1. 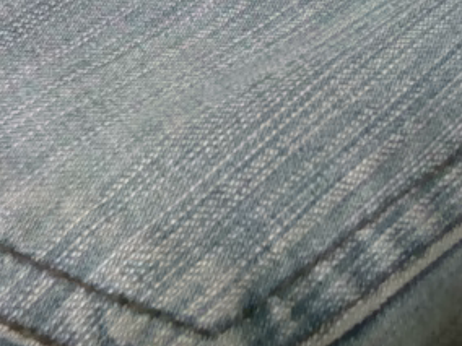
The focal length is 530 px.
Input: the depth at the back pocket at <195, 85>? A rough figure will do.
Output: 7 cm
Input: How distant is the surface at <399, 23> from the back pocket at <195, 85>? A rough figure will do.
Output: 3 cm
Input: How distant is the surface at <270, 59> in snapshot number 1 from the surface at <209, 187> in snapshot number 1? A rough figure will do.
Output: 2 cm
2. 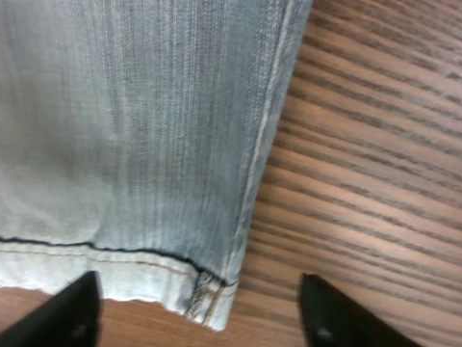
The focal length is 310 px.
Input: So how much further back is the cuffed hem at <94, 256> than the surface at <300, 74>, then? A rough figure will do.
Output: 4 cm
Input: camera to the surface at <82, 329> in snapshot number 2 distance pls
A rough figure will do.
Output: 8 cm
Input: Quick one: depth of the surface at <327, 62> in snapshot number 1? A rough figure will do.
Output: 7 cm
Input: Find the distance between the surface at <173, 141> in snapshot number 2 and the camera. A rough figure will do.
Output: 11 cm
